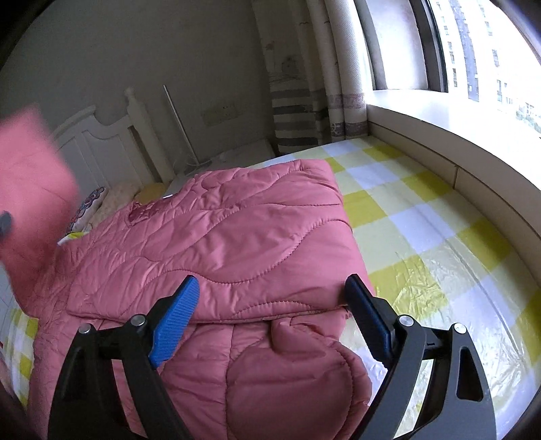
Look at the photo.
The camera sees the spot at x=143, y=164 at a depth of 0.950 metres.
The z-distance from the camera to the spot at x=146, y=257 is 0.180 metres.
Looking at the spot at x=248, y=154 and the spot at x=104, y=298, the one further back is the spot at x=248, y=154.
